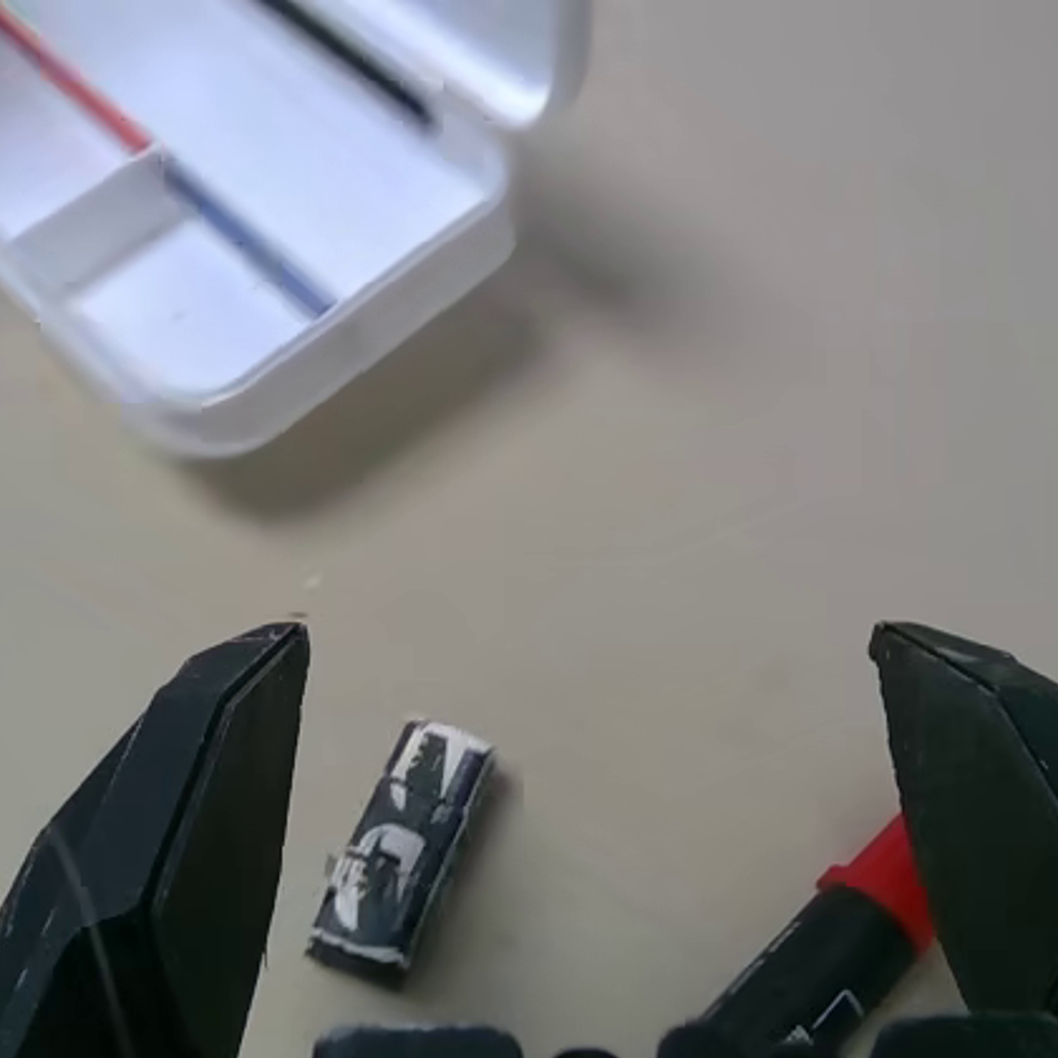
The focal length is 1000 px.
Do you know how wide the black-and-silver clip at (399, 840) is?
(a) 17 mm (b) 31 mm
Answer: (a) 17 mm
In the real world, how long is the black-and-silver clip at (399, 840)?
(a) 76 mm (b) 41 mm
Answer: (b) 41 mm
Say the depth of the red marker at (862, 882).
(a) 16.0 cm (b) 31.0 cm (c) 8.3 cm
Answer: (a) 16.0 cm
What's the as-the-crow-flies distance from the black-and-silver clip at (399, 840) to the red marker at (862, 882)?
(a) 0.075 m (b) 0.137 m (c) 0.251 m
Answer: (a) 0.075 m
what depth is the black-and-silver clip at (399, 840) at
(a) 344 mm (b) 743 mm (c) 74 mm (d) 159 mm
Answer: (d) 159 mm
